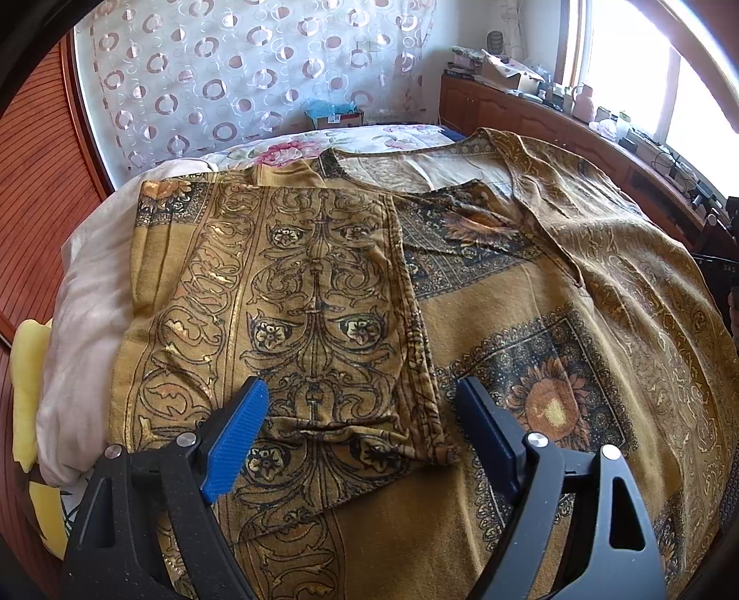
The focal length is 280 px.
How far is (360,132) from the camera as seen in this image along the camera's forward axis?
108.9cm

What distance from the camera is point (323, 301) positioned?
14.2 cm

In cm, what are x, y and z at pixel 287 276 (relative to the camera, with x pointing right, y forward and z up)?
(-4.1, 15.1, 1.9)

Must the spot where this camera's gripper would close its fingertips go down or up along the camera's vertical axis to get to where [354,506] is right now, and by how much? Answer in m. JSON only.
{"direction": "down", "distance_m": 0.037}

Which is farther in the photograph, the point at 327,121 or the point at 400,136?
the point at 327,121

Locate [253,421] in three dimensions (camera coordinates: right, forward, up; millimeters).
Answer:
(-39, 92, -39)

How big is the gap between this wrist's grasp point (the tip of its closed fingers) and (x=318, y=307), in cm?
4.4

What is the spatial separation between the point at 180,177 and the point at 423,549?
0.868 ft

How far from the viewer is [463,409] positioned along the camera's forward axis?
96 millimetres

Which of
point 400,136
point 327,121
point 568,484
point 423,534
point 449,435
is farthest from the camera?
point 327,121

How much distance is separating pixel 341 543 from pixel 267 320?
0.103m

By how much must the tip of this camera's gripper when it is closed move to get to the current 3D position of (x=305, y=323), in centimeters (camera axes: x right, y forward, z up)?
(-2.7, 0.4, 2.9)

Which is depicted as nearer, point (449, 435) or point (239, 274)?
point (449, 435)

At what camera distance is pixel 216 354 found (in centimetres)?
10.6

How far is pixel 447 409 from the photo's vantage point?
0.108 meters

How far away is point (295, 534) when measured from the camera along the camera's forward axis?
0.082 m

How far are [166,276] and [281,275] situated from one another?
0.210ft

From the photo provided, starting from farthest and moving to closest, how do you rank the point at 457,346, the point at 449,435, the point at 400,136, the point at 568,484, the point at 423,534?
the point at 400,136 → the point at 457,346 → the point at 449,435 → the point at 423,534 → the point at 568,484

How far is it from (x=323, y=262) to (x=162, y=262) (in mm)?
92

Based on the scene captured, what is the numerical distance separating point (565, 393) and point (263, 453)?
138mm

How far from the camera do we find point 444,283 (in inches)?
5.90

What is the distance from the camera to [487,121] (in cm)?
135.1

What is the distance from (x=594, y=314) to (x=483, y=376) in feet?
0.327

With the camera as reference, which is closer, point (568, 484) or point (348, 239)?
point (568, 484)

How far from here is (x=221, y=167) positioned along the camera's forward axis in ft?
2.922

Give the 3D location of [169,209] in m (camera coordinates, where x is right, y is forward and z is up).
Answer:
(-0.128, 0.149, 0.068)

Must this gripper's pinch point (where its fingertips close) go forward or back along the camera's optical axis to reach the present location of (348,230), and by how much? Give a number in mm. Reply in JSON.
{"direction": "forward", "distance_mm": 43}
